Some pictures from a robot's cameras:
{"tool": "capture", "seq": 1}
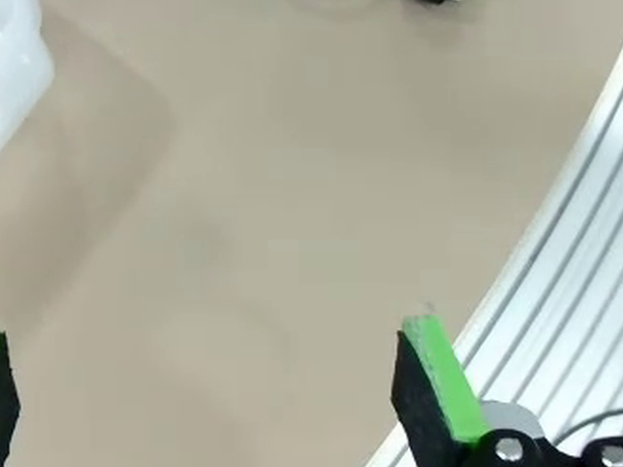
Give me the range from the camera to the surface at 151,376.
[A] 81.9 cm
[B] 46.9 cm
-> [B]
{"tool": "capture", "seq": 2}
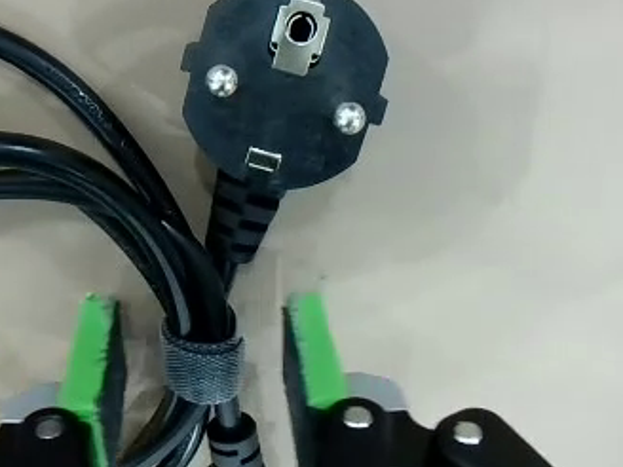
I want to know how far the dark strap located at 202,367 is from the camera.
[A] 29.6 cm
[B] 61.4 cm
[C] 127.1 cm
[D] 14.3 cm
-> [D]
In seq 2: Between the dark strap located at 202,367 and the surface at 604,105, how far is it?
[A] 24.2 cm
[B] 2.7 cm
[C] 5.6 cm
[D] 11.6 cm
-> [D]
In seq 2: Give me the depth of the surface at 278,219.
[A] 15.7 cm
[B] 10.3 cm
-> [A]
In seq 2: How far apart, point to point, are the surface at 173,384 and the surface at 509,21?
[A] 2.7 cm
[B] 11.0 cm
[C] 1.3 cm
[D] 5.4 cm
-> [B]
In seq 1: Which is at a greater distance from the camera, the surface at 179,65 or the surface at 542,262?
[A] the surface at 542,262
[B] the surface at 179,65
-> [A]
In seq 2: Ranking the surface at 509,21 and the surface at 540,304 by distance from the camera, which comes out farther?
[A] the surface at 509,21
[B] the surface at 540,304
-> [B]
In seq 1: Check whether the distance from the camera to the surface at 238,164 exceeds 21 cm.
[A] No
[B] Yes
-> [B]
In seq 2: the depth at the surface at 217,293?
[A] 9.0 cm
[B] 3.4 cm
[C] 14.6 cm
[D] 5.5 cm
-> [C]
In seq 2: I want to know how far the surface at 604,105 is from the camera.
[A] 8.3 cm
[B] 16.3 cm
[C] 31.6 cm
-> [B]
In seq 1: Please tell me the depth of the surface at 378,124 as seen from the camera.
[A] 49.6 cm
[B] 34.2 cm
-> [A]
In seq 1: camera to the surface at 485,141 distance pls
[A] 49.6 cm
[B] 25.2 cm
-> [A]
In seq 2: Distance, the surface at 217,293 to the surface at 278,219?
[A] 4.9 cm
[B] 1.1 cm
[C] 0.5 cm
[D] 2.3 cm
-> [D]
